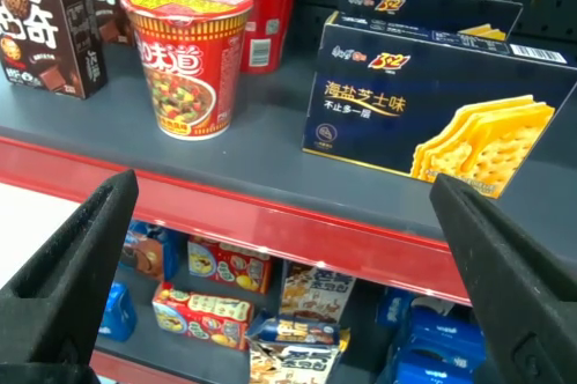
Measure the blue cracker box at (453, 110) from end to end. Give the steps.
True span ≈ 15.8 cm
Edge pixels: (313, 84), (545, 128)
Apparent span = √((545 − 313)² + (128 − 84)²) = 236 px
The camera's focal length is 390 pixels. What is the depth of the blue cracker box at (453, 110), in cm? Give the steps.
Distance from the camera = focal length × true span ÷ apparent span = 390 × 15.8 ÷ 236 = 26.1 cm
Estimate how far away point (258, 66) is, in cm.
41.4
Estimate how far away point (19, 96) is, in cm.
35.3
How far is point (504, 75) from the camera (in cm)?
24.2
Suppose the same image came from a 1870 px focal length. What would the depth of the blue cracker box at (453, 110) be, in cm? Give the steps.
Distance from the camera = focal length × true span ÷ apparent span = 1870 × 15.8 ÷ 236 = 125.2 cm
